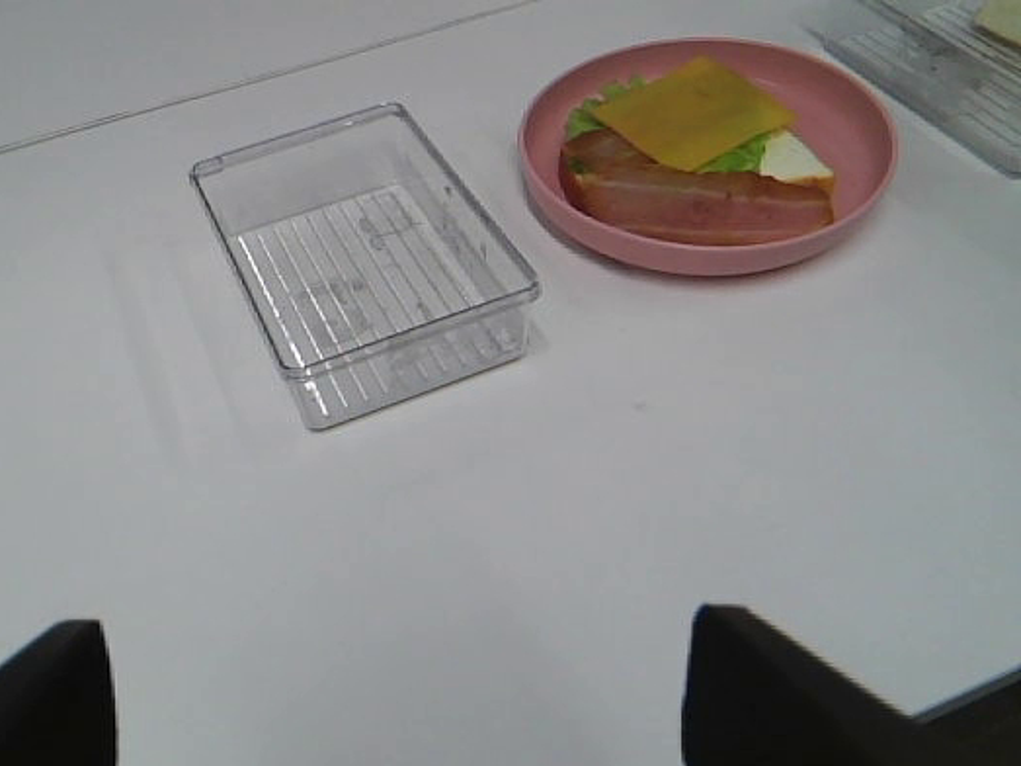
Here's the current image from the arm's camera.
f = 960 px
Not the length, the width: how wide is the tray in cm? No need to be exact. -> About 14cm
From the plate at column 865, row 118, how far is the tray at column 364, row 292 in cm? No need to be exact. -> About 31cm
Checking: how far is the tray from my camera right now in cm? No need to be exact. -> About 54cm
